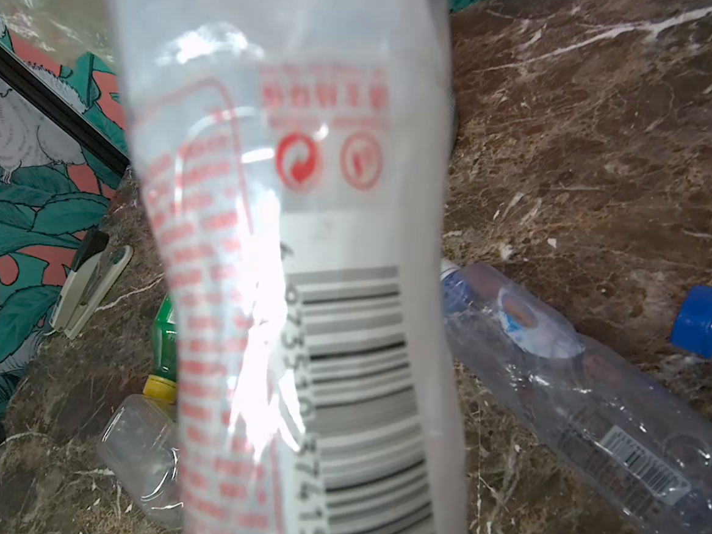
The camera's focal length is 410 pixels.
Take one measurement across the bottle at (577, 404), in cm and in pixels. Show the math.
Actual size ≈ 5.1 cm
Endpoints: (545, 444), (617, 355)
Size in pixels = √((617 - 545)² + (444 - 355)²) = 114 px
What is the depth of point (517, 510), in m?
0.227
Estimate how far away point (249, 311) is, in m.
0.055
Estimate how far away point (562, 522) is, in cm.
21.4
